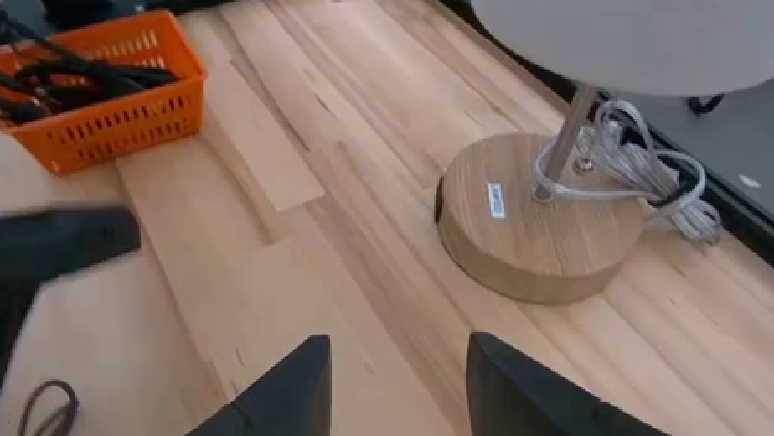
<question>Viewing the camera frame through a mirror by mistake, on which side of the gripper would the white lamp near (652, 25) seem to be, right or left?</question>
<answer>Left.</answer>
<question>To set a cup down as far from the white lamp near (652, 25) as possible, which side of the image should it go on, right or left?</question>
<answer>Left.</answer>
